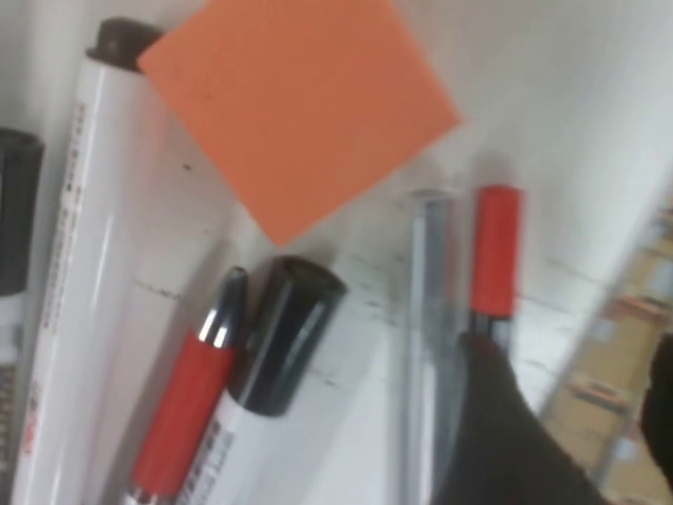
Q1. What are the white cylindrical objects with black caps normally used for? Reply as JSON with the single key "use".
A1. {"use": "writing or drawing"}

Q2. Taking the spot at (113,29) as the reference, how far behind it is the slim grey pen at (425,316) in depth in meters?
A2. 0.025 m

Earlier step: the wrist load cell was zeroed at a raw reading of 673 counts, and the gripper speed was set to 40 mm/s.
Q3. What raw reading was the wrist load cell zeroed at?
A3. 673 counts

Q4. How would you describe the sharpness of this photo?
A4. Soft and somewhat blurry

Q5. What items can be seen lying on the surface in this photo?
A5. Black-capped white markers, a red pen, a slim clear or grey pen, a red-ended stick-like item and an orange square.

